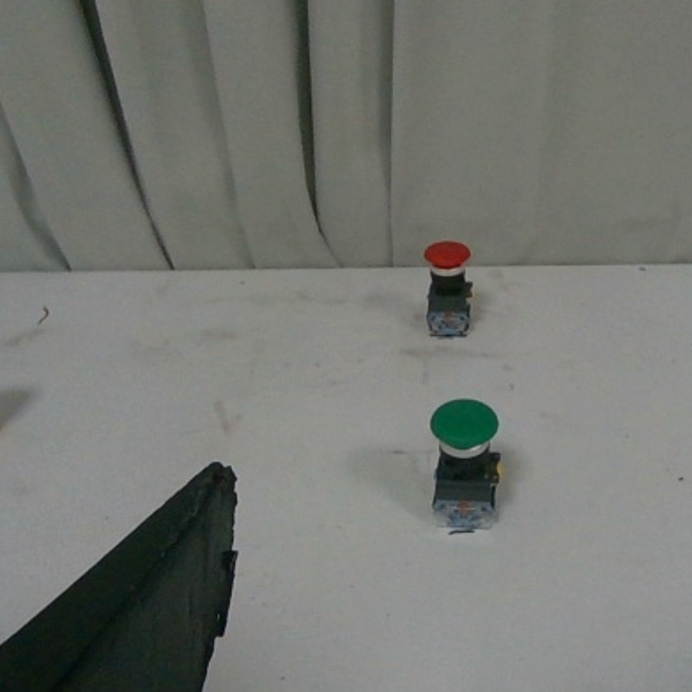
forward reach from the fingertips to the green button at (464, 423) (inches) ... 9.2
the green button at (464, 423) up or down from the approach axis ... down
